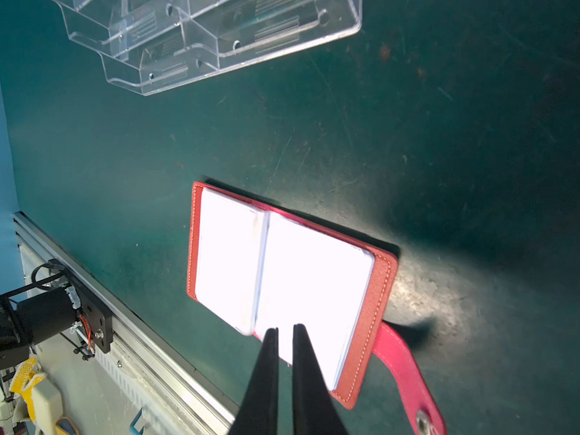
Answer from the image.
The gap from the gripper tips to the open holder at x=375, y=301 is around seventy-three millimetres.
